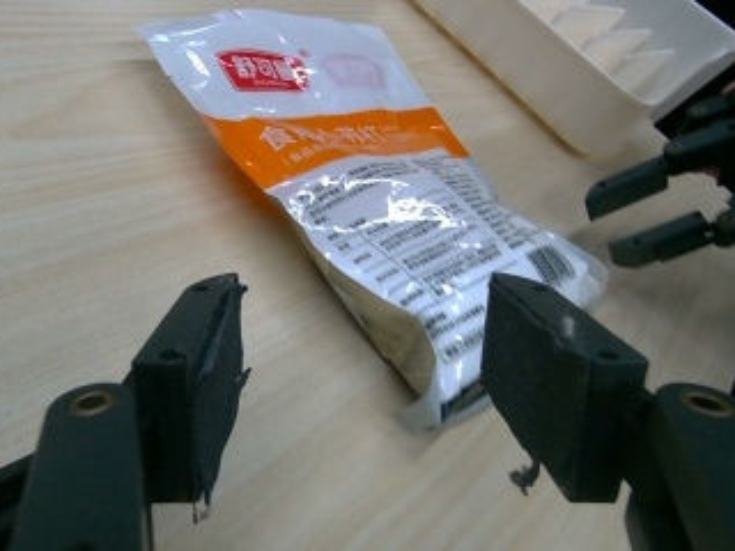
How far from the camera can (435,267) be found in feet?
0.583

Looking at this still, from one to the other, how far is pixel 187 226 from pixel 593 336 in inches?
5.28

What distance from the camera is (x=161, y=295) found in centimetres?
14.9

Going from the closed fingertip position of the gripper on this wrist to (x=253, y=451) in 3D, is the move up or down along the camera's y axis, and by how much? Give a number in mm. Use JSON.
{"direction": "down", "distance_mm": 41}

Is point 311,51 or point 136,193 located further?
point 311,51

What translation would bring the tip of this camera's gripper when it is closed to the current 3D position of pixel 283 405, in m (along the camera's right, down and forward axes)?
(-0.025, 0.031, 0.034)

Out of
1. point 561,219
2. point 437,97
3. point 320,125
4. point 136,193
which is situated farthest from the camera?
point 437,97

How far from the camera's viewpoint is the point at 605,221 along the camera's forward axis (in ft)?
1.055

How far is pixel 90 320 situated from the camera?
13.4 centimetres

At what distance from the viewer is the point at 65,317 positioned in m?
0.130

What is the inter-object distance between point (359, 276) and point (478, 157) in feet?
0.530

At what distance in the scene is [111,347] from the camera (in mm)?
132

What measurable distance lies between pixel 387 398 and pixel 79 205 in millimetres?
118

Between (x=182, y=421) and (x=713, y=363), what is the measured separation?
299 mm

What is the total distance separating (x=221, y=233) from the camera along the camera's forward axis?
174mm

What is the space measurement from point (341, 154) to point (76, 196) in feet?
0.320

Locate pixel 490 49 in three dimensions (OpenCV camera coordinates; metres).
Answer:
(0.087, -0.162, 0.365)

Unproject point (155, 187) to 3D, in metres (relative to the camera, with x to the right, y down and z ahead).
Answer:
(-0.076, -0.032, 0.172)

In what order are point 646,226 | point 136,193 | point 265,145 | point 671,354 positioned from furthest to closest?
point 646,226, point 671,354, point 265,145, point 136,193

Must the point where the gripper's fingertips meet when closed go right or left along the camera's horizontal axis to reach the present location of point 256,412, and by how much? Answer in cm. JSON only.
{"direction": "left", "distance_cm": 3.2}

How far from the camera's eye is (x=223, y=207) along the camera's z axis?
181 millimetres

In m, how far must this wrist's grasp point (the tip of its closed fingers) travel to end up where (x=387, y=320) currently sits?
0.053

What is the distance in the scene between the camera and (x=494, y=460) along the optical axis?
174 millimetres

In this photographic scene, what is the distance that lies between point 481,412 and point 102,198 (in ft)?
0.496

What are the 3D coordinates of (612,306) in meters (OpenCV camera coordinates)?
(0.125, 0.016, 0.267)

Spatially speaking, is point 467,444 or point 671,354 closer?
point 467,444

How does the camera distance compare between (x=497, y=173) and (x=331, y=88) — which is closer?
(x=331, y=88)
